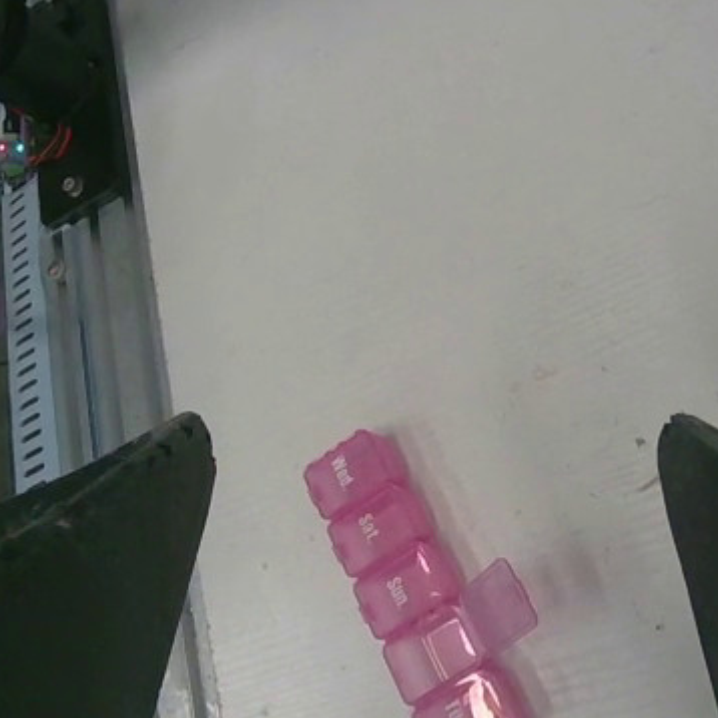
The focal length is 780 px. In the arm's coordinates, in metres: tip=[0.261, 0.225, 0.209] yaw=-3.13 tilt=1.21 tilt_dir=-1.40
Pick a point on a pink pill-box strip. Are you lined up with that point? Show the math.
Pink pill-box strip: pixel (444, 628)
Where the gripper would land if lowered vertically: (631, 509)
Error right in the picture ≈ -0.074 m
Error up in the picture ≈ -0.047 m
Picture right, in the arm's axes = (cos(yaw), sin(yaw)) = (cos(-3.13), sin(-3.13)) = (-1.000, -0.012)
Picture up, in the arm's axes = (-sin(yaw), cos(yaw)) = (0.012, -1.000)
Move = error right × picture right + error up × picture up = -0.074 × (-1.000, -0.012) + (-0.047) × (0.012, -1.000) = (0.073, 0.048) m
Goal = tip + move = (0.261, 0.225) + (0.073, 0.048) = (0.334, 0.273) m
Length of the move = √(0.073² + 0.048²) = 0.087 m
Lined up (within 0.02 m)? 0.087 ≥ 0.02, so no
